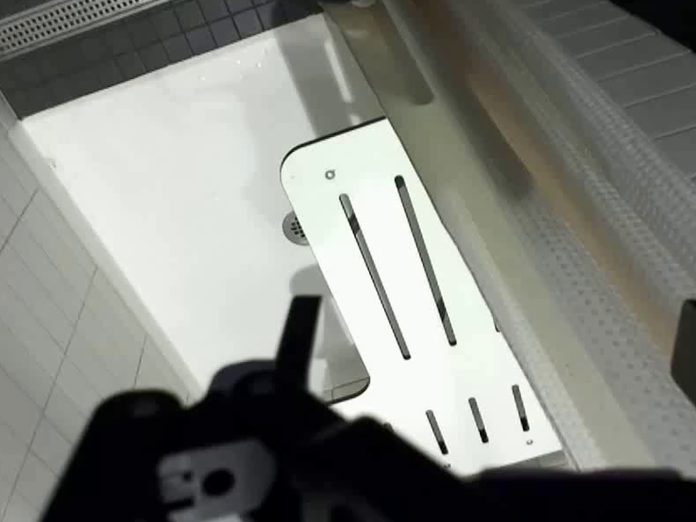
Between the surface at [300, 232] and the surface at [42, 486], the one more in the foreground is the surface at [42, 486].
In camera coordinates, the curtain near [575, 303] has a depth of 0.4 metres.
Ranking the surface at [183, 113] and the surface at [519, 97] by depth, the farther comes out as the surface at [183, 113].
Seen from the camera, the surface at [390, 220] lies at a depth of 1.1 metres.
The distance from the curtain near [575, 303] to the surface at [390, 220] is 0.7 metres.
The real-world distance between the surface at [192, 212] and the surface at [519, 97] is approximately 1.1 metres.
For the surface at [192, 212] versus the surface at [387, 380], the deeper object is the surface at [192, 212].
